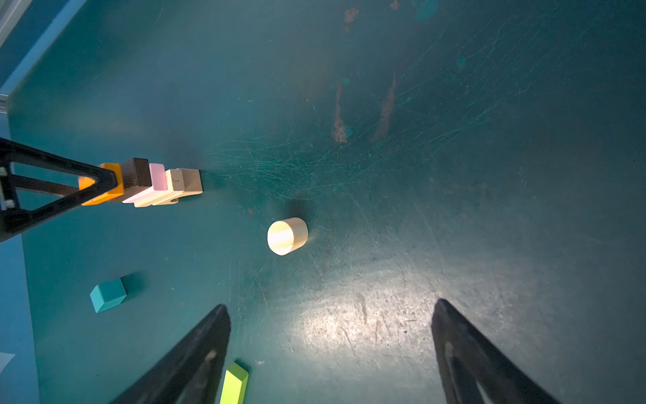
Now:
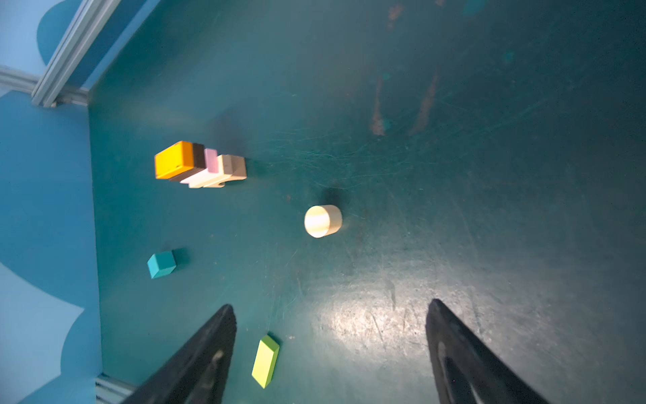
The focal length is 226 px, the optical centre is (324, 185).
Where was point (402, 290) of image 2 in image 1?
[372, 301]
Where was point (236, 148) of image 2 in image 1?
[189, 159]
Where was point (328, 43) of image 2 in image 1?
[284, 46]
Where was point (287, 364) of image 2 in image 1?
[258, 392]
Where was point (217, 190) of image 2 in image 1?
[169, 207]
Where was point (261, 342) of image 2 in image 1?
[228, 372]
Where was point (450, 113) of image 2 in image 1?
[409, 119]
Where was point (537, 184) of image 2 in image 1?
[493, 187]
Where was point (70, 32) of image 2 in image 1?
out of view
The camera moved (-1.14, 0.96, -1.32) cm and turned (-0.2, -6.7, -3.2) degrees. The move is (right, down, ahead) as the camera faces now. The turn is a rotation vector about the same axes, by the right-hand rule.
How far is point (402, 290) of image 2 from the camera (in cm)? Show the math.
In image 1: (372, 301)
Lens distortion: small, but non-square pixels can throw off triangulation
Depth by eye ≈ 21.9 cm
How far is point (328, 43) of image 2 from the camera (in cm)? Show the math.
In image 1: (284, 46)
Lens distortion: small, but non-square pixels can throw off triangulation
Depth by eye ≈ 26.5 cm
